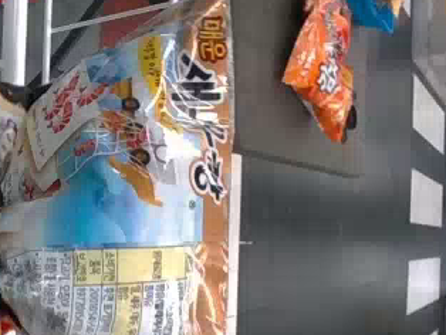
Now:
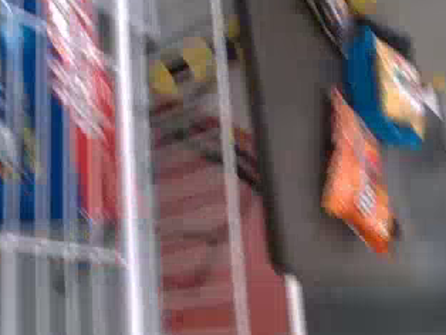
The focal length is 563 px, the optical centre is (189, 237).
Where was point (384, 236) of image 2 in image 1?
[339, 120]
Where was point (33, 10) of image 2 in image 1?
out of view
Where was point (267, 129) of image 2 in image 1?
out of view
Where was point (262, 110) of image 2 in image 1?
out of view
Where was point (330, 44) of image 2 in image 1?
out of view
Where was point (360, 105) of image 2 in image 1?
out of view
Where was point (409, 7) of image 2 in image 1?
out of view
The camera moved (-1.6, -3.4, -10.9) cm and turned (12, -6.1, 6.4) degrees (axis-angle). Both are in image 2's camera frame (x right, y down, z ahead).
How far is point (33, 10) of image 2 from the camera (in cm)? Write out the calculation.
Same point in image 1: out of view, so can't triangulate
Depth by eye ~ 42.1 cm
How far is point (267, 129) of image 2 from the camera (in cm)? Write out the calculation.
Same point in image 1: out of view, so can't triangulate
Depth by eye ~ 103.4 cm
